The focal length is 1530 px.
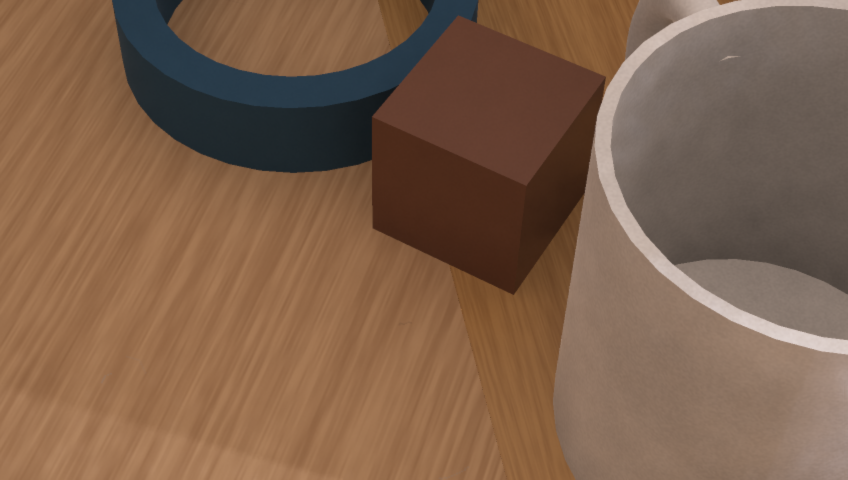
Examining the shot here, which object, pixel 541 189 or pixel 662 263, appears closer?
pixel 662 263

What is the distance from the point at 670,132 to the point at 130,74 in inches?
5.99

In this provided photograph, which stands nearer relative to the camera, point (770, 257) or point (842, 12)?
point (842, 12)

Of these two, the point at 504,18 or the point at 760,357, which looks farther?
the point at 504,18

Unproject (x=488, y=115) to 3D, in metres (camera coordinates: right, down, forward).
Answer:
(0.015, -0.029, 0.354)

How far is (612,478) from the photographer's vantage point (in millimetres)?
321

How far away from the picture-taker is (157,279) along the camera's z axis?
1.223ft

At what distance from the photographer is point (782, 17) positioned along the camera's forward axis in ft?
1.029

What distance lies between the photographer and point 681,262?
0.374m

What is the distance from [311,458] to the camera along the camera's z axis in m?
0.342

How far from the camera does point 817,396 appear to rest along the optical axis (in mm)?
267

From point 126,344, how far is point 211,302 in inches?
0.90

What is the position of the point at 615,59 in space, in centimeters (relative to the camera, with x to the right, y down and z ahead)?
(5.3, -5.0, 42.5)

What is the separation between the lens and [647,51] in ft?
0.990

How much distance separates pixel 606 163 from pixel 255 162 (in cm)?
13.5

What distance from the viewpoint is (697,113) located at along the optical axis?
331 mm

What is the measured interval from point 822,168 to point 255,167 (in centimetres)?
14.3
